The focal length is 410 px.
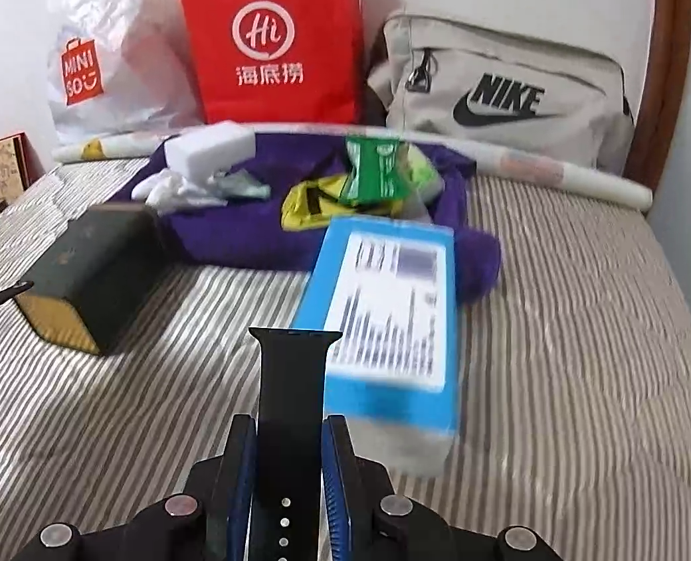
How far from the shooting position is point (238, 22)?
0.454 meters

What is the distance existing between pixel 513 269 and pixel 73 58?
63.5 cm

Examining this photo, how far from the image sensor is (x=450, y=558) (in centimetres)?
6.0

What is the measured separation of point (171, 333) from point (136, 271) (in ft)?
0.195

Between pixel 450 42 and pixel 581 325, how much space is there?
367 millimetres

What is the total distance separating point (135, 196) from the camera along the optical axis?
0.385 meters

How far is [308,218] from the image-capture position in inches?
13.73

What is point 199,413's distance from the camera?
0.765 ft

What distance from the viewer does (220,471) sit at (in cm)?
8.4

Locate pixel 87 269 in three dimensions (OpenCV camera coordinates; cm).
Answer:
(-17.9, -1.2, 24.6)

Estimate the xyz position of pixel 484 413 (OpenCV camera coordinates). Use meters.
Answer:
(0.090, 0.082, 0.240)

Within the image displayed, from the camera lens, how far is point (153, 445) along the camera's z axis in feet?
0.708

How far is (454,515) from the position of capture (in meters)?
0.191

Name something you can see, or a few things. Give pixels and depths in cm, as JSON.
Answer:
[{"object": "black watch strap", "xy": [284, 469], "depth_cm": 10.8}, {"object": "blue package", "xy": [387, 310], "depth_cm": 22.1}]

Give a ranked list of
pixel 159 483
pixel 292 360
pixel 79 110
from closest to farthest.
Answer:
pixel 292 360
pixel 159 483
pixel 79 110

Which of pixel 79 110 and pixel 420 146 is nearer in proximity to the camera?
pixel 420 146

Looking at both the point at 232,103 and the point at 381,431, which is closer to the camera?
the point at 381,431

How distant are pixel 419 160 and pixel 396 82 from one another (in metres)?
0.187
